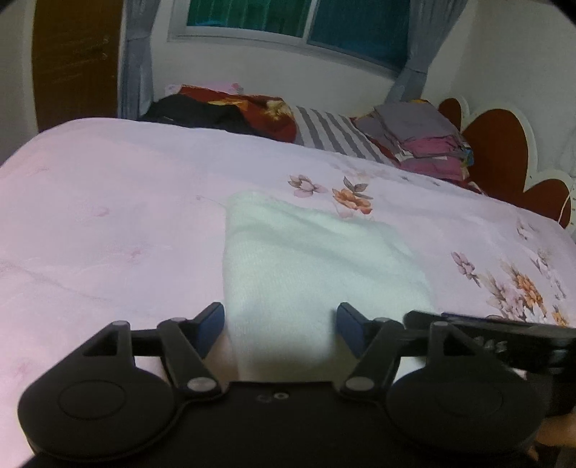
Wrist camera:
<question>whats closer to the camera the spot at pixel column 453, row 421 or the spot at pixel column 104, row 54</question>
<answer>The spot at pixel column 453, row 421</answer>
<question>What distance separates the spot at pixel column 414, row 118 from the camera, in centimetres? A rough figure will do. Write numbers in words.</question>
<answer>One hundred thirty-eight centimetres</answer>
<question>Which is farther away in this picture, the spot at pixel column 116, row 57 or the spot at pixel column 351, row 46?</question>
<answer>The spot at pixel column 351, row 46</answer>
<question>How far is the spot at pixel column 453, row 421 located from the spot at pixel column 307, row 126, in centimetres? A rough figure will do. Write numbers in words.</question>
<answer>One hundred fifty-four centimetres</answer>
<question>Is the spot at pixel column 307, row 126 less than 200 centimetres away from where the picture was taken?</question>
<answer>Yep</answer>
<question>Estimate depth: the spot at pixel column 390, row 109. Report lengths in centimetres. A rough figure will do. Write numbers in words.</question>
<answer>One hundred fifty centimetres</answer>
